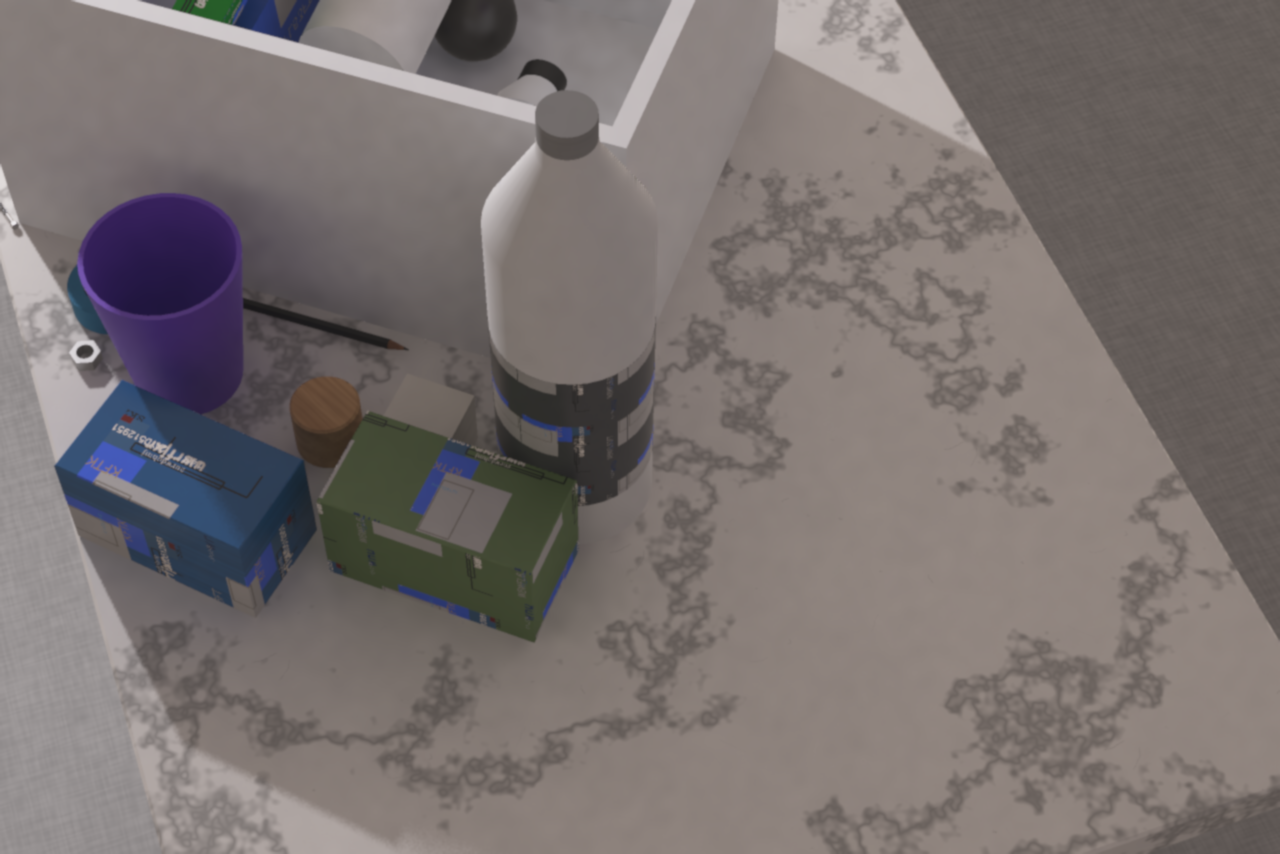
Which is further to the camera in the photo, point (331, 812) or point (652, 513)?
point (652, 513)

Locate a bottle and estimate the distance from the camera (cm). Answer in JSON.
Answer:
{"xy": [574, 315], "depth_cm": 115.5}

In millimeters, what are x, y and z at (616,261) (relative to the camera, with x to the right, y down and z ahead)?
(-11, -80, 1140)

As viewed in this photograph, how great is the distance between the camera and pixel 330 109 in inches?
49.83

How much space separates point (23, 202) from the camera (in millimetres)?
1441

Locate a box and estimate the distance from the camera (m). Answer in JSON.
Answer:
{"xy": [450, 525], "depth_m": 1.250}

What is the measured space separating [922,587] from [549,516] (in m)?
0.220

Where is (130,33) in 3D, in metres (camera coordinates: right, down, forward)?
(-0.276, -0.213, 1.272)

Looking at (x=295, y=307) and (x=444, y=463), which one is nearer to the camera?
(x=444, y=463)

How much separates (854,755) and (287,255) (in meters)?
0.448

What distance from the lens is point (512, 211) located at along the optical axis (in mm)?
1135

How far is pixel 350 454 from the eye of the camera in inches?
50.20

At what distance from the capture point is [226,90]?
1283 mm

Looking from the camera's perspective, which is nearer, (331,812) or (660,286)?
(331,812)

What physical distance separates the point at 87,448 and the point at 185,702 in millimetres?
148

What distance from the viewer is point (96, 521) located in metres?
1.302

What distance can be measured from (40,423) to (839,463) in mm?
1382

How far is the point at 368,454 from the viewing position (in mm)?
1275

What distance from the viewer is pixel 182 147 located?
1339 millimetres
